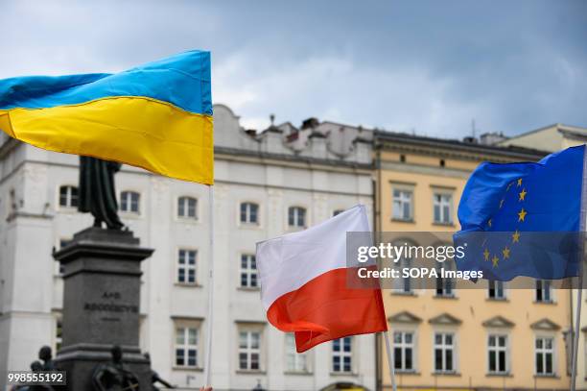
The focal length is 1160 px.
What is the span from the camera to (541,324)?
53688 millimetres

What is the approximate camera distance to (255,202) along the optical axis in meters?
48.2

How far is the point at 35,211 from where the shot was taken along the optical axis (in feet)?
144

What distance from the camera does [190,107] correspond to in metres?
13.2

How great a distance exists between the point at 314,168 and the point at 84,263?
95.5 feet

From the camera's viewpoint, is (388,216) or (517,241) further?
(388,216)

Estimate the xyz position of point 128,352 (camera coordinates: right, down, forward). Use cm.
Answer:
(-295, 279, 2077)

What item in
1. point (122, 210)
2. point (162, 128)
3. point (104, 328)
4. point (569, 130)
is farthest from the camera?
point (569, 130)

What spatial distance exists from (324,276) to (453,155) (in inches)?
1578

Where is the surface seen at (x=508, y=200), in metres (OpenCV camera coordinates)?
(2.58, 0.06, 13.96)

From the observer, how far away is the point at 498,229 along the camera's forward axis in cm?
1399

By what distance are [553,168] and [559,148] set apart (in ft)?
150

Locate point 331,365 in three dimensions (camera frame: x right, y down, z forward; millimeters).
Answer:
(1578, 7072, 48500)

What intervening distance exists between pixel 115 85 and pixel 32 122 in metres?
1.08

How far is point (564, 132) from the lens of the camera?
56.6 metres

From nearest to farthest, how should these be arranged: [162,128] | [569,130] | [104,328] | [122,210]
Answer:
[162,128]
[104,328]
[122,210]
[569,130]

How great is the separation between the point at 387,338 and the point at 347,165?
126 ft

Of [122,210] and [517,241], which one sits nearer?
[517,241]

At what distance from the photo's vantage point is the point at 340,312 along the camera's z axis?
45.1 ft

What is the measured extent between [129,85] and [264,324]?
116ft

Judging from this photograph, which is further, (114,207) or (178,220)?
(178,220)

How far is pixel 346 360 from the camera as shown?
49.1 metres

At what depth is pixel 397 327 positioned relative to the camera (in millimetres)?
50188
